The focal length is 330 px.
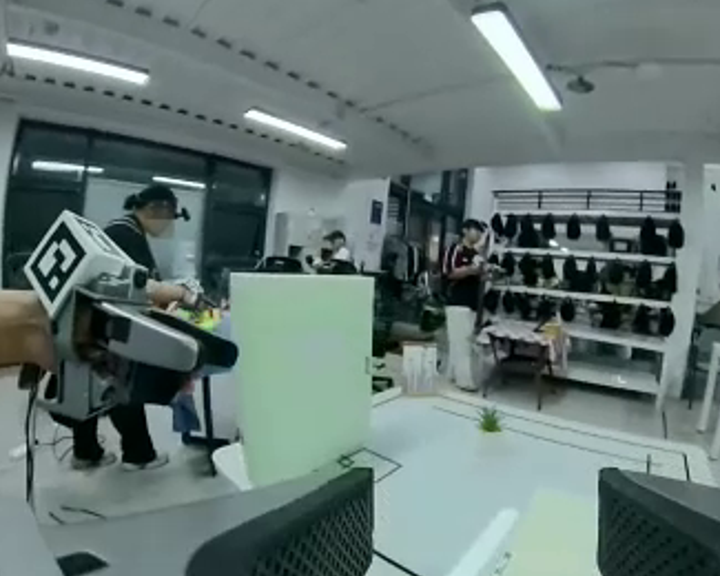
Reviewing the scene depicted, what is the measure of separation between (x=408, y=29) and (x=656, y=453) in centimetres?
283.2

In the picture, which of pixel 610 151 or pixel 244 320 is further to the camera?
pixel 610 151

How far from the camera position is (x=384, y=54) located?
8.285ft

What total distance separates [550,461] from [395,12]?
268.3 cm

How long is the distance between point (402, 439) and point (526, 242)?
3.087 m

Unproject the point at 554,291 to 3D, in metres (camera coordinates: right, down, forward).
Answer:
(1.857, 0.019, 2.873)

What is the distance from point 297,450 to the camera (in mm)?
545

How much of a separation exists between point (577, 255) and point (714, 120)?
6.527 feet

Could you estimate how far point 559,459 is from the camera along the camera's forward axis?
50.8 cm

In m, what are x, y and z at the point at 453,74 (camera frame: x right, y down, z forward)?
(0.678, -1.880, 2.612)

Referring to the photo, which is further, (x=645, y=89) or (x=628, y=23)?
(x=645, y=89)

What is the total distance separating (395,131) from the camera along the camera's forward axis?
4124 millimetres

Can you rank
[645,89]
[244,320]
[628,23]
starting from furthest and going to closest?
1. [645,89]
2. [628,23]
3. [244,320]

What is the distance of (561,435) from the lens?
1.938 ft

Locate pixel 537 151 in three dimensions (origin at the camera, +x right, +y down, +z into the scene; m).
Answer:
(2.052, -1.742, 3.576)

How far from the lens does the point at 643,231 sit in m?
2.251

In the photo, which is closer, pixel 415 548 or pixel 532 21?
pixel 415 548

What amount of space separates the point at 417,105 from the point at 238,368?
3549 millimetres

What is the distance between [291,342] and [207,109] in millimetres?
4467

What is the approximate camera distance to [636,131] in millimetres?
2590

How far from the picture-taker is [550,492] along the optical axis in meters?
0.423

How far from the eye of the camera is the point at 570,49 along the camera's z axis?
184.0 cm

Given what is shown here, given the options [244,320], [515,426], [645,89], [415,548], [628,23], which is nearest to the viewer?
[415,548]
